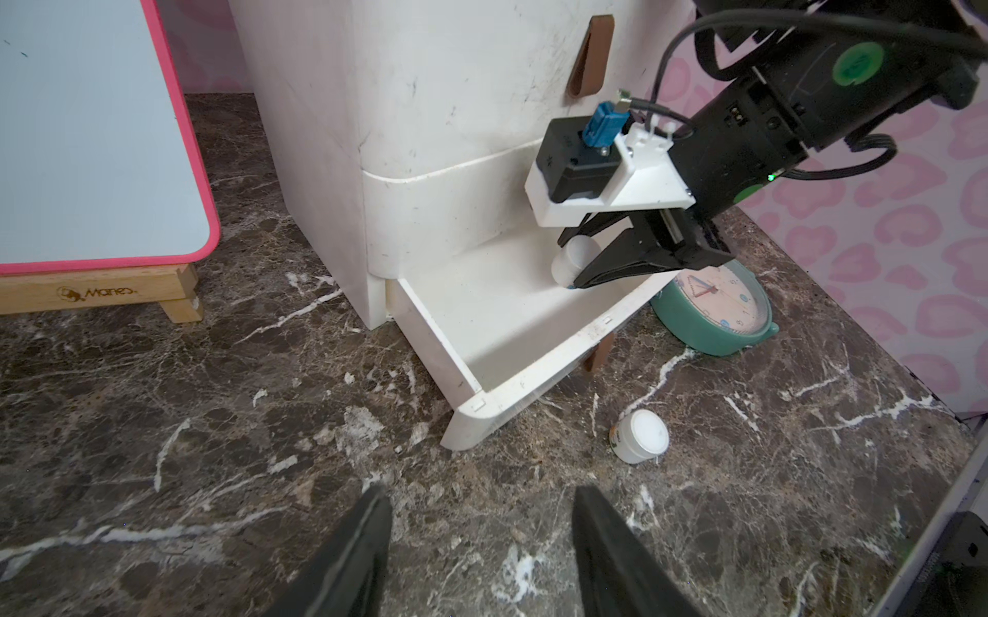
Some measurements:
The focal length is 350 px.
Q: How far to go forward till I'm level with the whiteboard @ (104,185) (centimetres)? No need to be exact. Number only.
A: 15
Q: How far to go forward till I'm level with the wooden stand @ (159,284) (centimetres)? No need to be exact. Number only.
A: 14
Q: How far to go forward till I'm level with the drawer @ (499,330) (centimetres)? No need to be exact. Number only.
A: 21
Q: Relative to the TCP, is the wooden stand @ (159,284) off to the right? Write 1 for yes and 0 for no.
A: 0
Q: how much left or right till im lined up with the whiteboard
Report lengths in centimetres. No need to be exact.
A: left 22
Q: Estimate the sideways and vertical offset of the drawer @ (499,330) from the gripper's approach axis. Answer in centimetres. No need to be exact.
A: right 2, down 7
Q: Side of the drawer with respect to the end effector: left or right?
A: right
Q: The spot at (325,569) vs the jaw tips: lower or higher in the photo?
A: lower
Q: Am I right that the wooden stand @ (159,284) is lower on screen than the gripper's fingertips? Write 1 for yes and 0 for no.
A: 0
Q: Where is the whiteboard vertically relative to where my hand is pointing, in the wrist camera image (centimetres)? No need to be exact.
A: up 6
